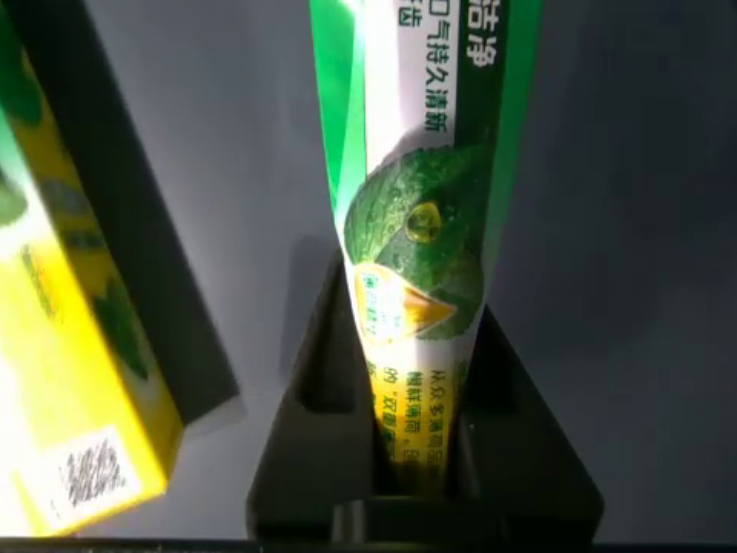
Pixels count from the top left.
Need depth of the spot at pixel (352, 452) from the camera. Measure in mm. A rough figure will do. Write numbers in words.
Seventy-three millimetres
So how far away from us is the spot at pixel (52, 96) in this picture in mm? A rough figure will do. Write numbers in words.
One hundred fifty-six millimetres
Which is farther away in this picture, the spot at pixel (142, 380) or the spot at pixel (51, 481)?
The spot at pixel (142, 380)
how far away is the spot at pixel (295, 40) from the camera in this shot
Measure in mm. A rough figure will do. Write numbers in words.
One hundred sixty-five millimetres
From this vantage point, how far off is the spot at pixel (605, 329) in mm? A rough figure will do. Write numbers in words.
One hundred ninety-six millimetres
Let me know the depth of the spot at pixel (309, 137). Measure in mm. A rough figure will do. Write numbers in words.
One hundred sixty-eight millimetres
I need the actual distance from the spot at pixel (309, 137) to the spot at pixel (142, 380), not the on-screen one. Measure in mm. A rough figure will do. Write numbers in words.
Ninety-two millimetres
